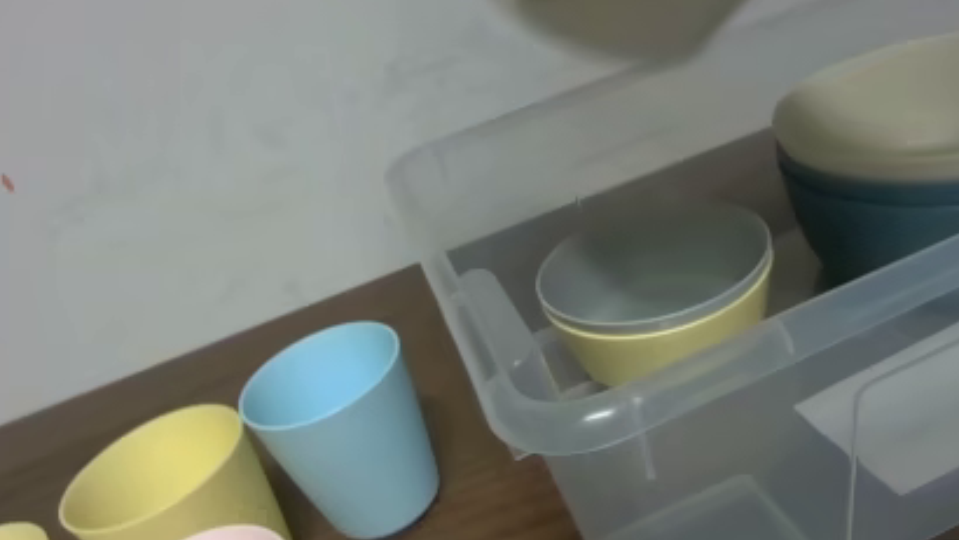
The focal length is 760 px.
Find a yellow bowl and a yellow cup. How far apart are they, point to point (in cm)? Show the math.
Yellow bowl: at (618, 358), depth ≈ 35.8 cm
Yellow cup: at (183, 459), depth ≈ 34.8 cm
Offset in the image plane ≈ 20.6 cm
Depth offset = 35.8 − 34.8 = 1.0 cm
Total distance = √(offset in the image plane² + depth offset²) = √(20.6² + 1.0²) = 20.6 cm
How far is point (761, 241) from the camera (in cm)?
37.5
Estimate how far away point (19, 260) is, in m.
0.544
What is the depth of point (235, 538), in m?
0.264
